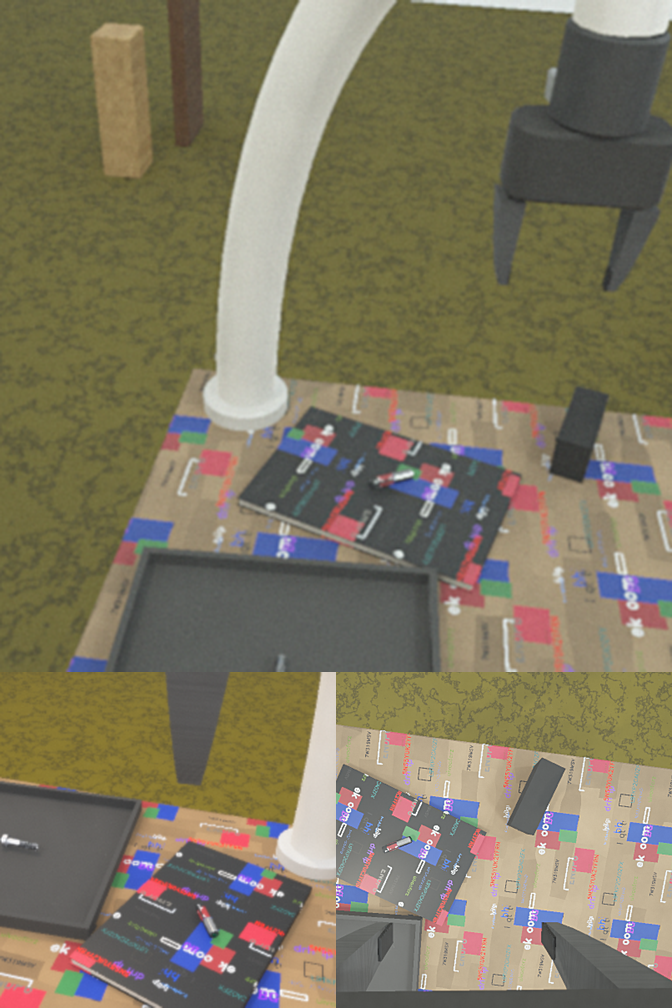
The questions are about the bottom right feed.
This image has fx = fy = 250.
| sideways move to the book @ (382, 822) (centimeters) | left: 13 |
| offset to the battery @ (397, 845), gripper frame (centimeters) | left: 10, then up: 3, then forward: 24 |
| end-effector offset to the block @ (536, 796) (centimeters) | right: 9, then up: 9, then forward: 21 |
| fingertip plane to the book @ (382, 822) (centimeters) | 25 |
